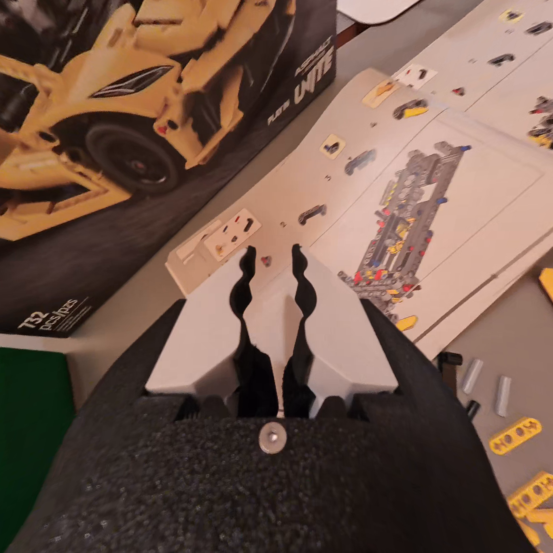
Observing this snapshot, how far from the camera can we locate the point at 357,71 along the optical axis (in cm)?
25.0

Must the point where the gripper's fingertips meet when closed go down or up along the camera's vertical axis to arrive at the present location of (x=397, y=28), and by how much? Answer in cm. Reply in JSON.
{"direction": "up", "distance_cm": 26.0}

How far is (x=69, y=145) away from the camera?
136mm

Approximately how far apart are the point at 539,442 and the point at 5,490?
312 mm

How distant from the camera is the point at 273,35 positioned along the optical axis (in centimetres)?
17.8

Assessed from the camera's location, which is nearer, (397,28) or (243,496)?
(243,496)

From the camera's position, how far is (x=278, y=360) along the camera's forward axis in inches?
7.00

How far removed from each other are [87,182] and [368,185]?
0.664 ft

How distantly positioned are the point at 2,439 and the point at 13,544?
0.563ft

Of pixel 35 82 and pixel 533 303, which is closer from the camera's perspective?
pixel 35 82

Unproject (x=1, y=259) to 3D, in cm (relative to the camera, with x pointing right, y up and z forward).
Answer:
(-17.4, 1.1, 14.7)

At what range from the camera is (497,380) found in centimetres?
14.8

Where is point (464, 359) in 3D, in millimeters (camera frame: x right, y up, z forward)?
(125, -55, 155)

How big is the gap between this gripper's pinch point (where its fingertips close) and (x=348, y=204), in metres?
0.09

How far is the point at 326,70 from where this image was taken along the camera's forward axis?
0.771 ft

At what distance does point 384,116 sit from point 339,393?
8.40 inches

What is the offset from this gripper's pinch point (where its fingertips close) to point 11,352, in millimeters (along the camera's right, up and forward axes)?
(-200, -72, 23)

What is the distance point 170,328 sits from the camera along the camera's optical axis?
0.08 meters

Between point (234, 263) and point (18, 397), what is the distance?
0.628 feet

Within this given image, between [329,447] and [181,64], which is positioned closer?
[329,447]

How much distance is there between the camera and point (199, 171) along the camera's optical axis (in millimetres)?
207

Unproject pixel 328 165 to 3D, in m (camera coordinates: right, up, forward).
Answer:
(0.045, 0.098, 0.204)

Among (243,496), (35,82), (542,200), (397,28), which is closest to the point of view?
(243,496)

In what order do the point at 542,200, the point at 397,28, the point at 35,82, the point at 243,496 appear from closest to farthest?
1. the point at 243,496
2. the point at 35,82
3. the point at 542,200
4. the point at 397,28

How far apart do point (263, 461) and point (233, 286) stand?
0.216 feet

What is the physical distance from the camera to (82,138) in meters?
0.14

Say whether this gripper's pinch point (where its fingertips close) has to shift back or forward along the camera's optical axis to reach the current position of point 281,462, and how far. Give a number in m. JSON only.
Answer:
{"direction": "back", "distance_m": 0.106}
